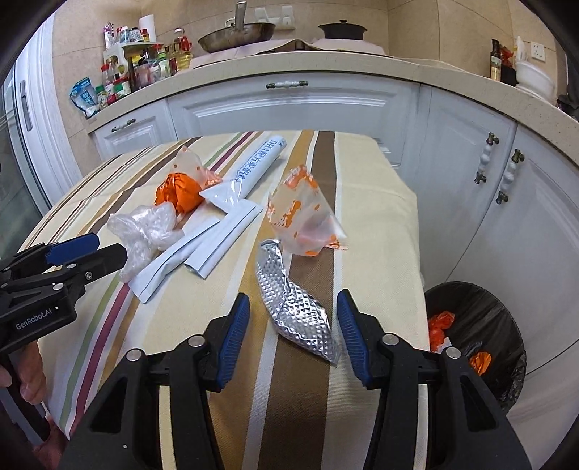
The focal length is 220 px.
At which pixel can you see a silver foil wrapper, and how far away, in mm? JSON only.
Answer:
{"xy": [293, 307], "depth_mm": 117}

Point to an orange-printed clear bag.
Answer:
(300, 213)

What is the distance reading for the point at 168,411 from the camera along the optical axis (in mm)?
82

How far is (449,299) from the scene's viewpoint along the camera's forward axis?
33.5 cm

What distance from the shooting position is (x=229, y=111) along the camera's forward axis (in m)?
0.575

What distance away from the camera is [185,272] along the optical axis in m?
0.155

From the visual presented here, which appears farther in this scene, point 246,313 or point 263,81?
point 263,81

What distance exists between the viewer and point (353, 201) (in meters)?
0.205

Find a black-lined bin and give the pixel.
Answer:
[477, 340]

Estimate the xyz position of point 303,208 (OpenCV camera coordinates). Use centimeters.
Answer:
(0.6, -2.1, 13.7)

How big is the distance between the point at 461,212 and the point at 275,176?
476 mm

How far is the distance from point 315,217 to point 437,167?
582mm

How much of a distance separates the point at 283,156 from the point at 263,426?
301 millimetres

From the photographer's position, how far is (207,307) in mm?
133

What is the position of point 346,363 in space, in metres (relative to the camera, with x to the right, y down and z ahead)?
(0.029, 0.064, 0.104)

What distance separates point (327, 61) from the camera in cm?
45.3

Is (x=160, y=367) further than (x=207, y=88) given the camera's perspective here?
No

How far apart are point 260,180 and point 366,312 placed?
18.1 cm

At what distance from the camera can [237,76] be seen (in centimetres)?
48.5

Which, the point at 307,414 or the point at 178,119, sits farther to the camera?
the point at 178,119
